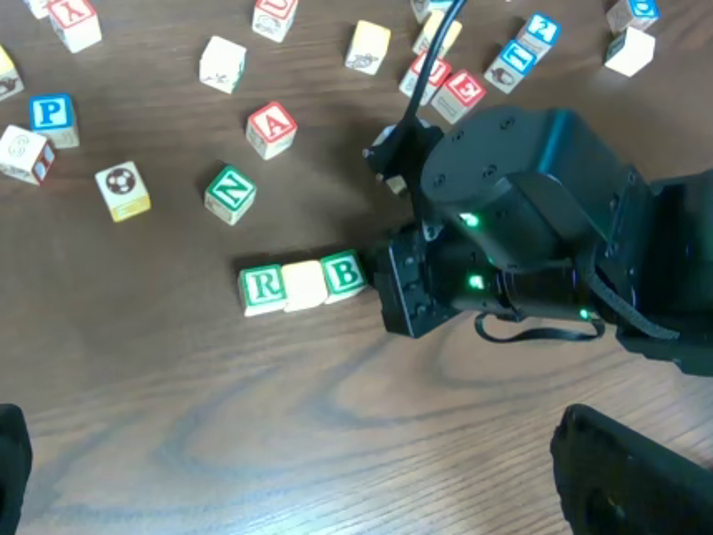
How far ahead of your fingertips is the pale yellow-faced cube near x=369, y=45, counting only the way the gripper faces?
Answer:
43.2 cm in the pointing direction.
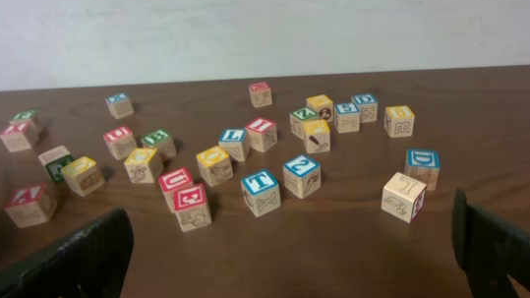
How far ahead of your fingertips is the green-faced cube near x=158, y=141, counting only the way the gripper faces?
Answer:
28.4 cm in the pointing direction.
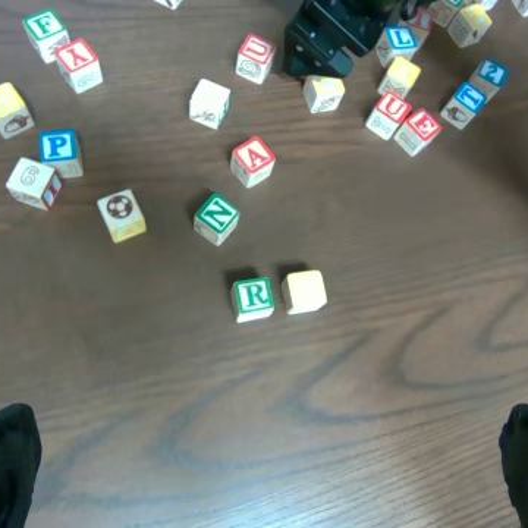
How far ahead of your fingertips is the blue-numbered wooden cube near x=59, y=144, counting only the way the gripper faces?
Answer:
34.1 cm in the pointing direction.
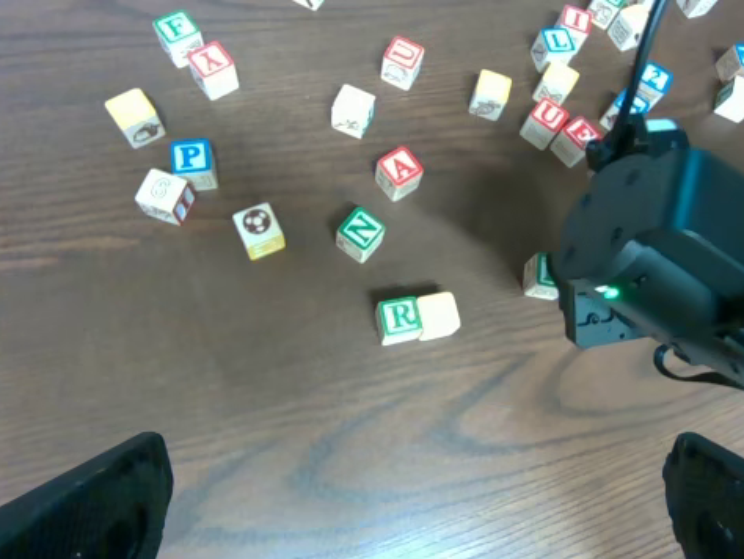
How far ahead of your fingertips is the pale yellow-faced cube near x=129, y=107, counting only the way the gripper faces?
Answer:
35.7 cm in the pointing direction.
